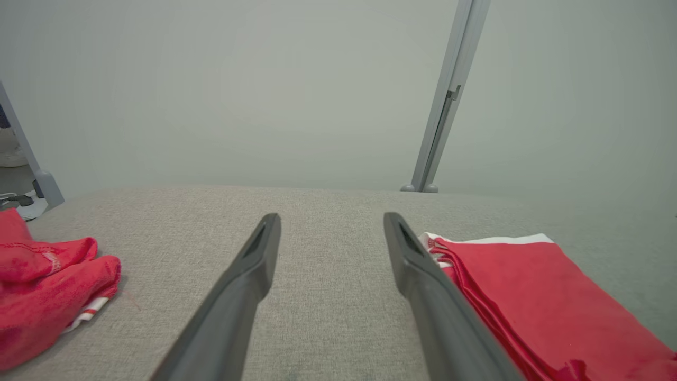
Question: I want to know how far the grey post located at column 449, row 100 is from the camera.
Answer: approximately 626 millimetres

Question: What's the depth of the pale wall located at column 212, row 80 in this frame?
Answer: approximately 558 millimetres

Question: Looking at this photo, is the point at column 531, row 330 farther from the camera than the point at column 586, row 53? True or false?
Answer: false

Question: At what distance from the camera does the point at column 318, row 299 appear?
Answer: approximately 212 millimetres

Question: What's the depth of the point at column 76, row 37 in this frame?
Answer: approximately 493 millimetres

